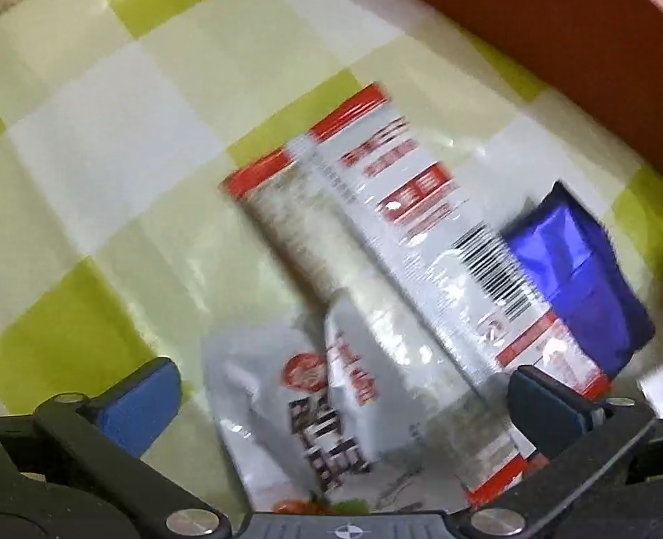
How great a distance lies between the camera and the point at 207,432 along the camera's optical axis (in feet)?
0.50

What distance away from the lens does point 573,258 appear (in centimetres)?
17.1

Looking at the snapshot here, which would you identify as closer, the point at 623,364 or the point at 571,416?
the point at 571,416

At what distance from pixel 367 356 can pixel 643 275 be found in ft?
0.44

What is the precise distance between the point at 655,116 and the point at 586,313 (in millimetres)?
94

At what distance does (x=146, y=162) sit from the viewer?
15.9 centimetres

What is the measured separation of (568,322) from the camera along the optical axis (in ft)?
0.54

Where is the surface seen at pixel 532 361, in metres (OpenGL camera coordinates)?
(0.062, -0.029, -0.151)

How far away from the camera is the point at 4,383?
139mm

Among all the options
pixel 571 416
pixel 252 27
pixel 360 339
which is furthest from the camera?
pixel 252 27

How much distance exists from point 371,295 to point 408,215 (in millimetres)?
28

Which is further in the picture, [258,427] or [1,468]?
[258,427]

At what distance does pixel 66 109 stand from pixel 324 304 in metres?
0.11

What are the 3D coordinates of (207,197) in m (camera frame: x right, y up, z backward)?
(-0.040, 0.023, -0.162)

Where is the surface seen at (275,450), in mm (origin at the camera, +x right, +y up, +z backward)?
(-17, -56, -153)

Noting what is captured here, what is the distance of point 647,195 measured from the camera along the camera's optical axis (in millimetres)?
203

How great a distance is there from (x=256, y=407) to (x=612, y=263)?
14.0 centimetres

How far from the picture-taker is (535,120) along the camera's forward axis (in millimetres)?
195

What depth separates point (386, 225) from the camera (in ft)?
0.52

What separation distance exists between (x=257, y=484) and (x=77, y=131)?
5.05 inches

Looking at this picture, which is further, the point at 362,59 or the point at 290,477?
the point at 362,59

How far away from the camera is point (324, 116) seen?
174mm

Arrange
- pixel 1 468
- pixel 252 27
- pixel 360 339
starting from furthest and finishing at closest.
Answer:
pixel 252 27 → pixel 360 339 → pixel 1 468
